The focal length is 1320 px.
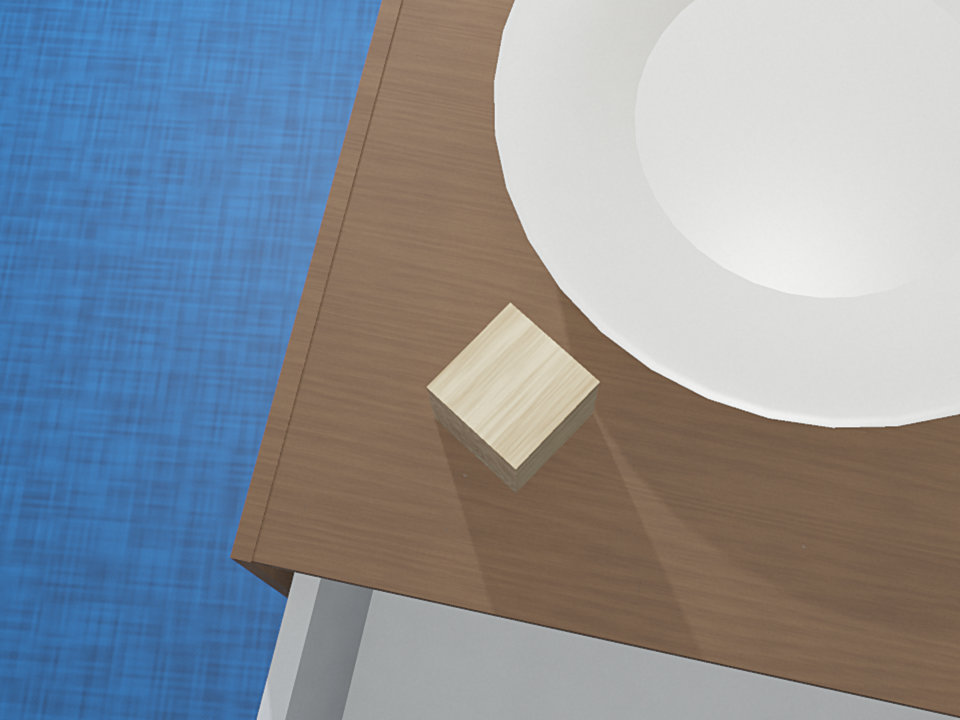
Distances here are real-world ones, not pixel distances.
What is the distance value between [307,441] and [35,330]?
41.4 centimetres

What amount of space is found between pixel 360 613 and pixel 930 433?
22.4 centimetres

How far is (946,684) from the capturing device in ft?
1.128

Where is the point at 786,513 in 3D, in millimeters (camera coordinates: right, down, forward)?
(83, 41, 358)

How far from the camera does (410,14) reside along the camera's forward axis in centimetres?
40.6

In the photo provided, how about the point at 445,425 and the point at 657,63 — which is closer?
the point at 445,425

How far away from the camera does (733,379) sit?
0.352m

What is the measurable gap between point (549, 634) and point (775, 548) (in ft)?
0.555

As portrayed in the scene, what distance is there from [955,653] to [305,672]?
186 millimetres

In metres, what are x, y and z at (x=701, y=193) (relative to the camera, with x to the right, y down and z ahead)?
(0.064, -0.048, 0.381)

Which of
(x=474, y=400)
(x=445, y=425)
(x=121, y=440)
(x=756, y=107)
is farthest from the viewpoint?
(x=121, y=440)

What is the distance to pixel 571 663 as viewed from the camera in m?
0.503

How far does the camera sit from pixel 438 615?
51.0cm

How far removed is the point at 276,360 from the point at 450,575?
0.384m

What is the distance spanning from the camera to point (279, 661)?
0.387 meters

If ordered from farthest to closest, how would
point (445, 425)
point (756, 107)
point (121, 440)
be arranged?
point (121, 440) → point (756, 107) → point (445, 425)

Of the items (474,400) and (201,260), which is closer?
(474,400)

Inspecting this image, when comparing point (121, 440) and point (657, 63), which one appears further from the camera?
point (121, 440)

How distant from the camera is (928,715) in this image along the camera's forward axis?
1.620 ft

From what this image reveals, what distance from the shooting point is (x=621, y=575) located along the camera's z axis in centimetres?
35.4

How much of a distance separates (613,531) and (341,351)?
0.299ft

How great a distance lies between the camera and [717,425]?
36.5cm

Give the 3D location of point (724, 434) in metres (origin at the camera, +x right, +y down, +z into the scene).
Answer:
(0.067, 0.021, 0.365)
